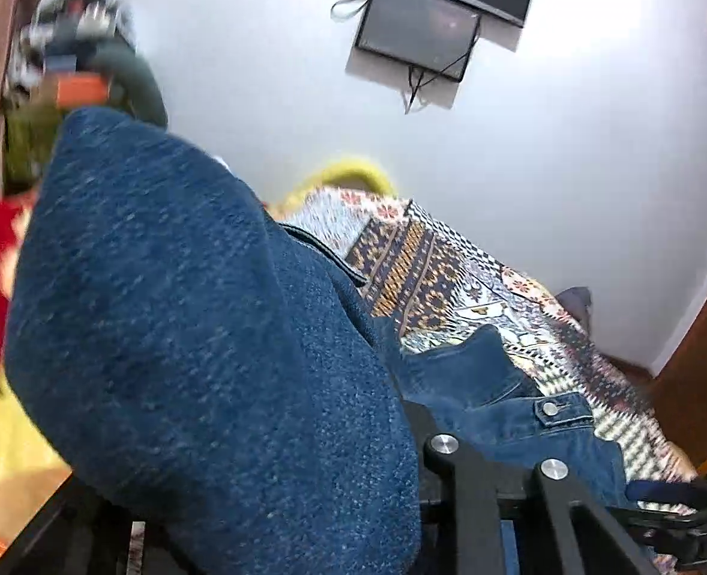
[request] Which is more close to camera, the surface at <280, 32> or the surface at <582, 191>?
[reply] the surface at <280, 32>
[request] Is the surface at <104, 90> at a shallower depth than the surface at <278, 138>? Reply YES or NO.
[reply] YES
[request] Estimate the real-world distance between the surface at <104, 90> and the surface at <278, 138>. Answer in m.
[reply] around 0.7 m
